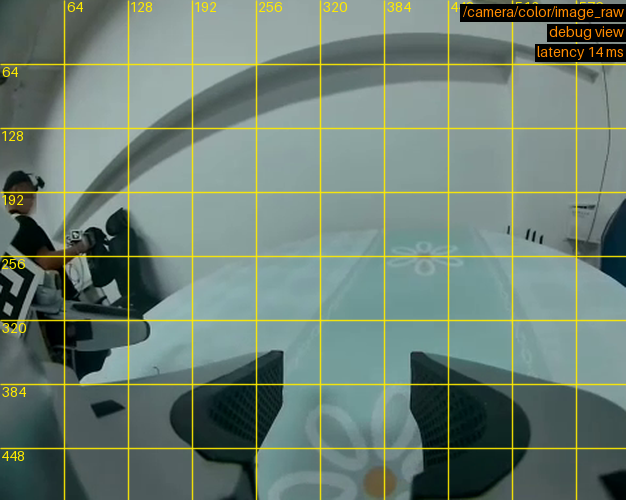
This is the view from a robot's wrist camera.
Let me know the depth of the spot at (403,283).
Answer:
28.0 centimetres
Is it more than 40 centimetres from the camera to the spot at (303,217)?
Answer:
yep
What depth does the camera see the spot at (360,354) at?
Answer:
18.8 centimetres
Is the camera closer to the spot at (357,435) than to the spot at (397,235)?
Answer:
yep
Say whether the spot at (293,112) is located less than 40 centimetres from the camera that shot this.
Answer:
nope
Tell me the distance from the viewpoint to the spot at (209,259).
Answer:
123.8 centimetres
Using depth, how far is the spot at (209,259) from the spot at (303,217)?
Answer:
70.5 centimetres
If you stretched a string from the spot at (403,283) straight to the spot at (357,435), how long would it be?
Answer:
21.8 centimetres
